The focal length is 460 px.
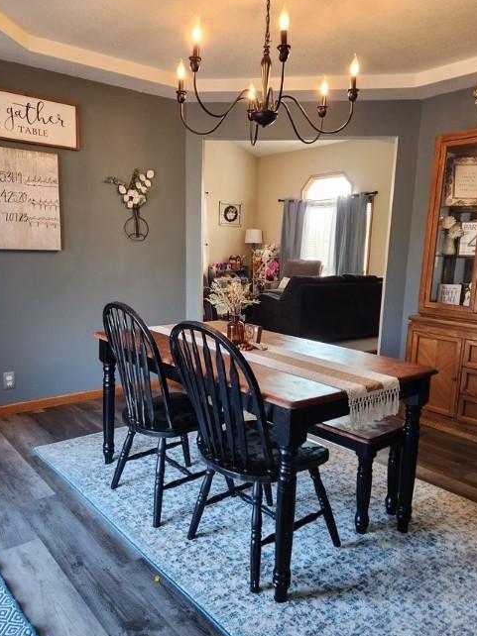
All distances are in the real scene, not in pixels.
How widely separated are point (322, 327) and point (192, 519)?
4.33 metres

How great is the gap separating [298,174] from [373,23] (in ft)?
20.7

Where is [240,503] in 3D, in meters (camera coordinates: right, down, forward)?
(0.01, 0.94, 2.36)

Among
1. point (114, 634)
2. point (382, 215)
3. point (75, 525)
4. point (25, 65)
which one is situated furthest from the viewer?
point (382, 215)

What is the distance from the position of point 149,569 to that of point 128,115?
3.21m

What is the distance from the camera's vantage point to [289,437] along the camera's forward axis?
157cm

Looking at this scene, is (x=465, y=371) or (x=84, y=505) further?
(x=465, y=371)

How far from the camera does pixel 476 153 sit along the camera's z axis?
10.5 feet

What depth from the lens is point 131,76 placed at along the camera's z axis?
332 centimetres

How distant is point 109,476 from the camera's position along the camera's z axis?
255 centimetres

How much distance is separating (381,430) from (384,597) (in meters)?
0.62

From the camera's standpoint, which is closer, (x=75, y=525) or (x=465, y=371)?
(x=75, y=525)

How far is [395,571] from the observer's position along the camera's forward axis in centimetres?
190

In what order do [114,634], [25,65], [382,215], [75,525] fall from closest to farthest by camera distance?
1. [114,634]
2. [75,525]
3. [25,65]
4. [382,215]

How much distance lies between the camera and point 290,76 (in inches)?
139

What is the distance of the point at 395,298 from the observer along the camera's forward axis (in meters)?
3.94

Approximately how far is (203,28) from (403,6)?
1.11 metres

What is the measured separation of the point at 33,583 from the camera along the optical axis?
1.75 meters

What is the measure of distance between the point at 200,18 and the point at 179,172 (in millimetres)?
1495

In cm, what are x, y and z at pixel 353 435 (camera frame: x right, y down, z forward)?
(49, 50, 197)

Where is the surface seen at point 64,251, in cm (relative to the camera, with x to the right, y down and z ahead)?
(-132, -51, 347)

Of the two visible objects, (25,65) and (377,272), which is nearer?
(25,65)

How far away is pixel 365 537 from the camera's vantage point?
2.11m
